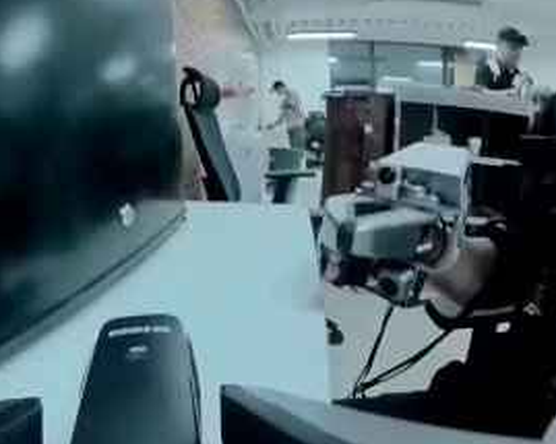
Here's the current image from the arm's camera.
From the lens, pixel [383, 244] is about 0.256 m away.
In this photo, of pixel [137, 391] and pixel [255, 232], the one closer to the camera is pixel [137, 391].
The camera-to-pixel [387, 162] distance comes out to 0.342 m.
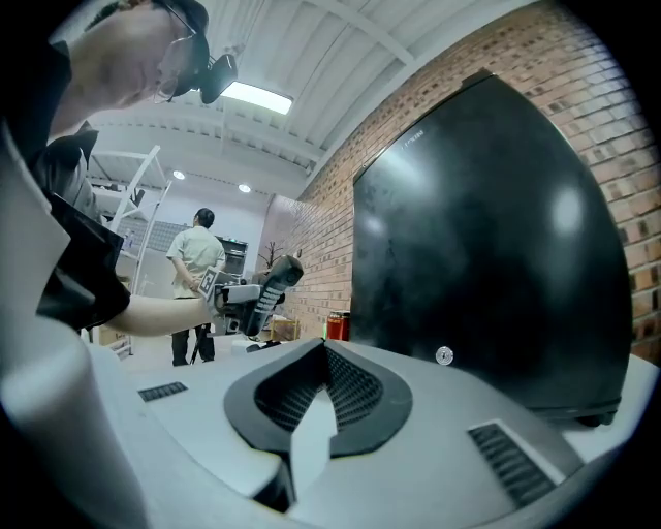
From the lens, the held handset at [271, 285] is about 0.274 m away.
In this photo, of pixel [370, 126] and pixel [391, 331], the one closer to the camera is pixel [391, 331].
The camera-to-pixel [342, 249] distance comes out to 1.094 m.
